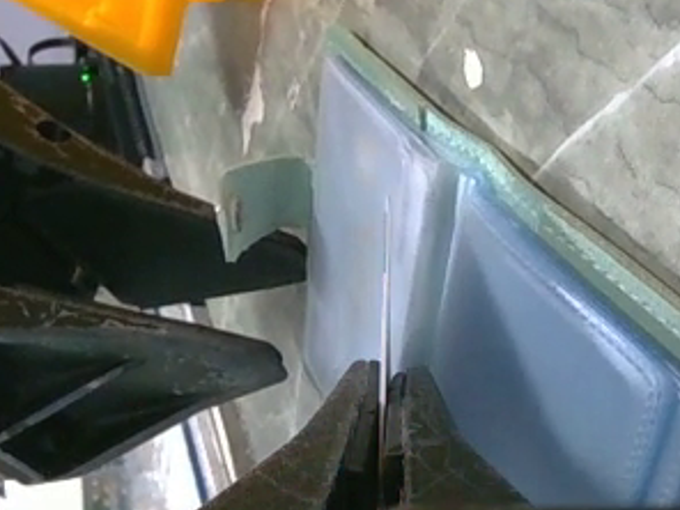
Weighing pixel x=545, y=474 against pixel x=274, y=313 for camera distance, the nearer is pixel x=545, y=474.
Pixel x=65, y=141 is at a depth of 10 inches.
Pixel x=256, y=460 sits 14 inches from the camera.
For pixel x=589, y=44 versus pixel x=315, y=37, closer to the camera is pixel x=589, y=44.
The distance from pixel x=274, y=313 to pixel x=325, y=260 is 3 inches.
Pixel x=325, y=260 has a depth from the camera of 10 inches.
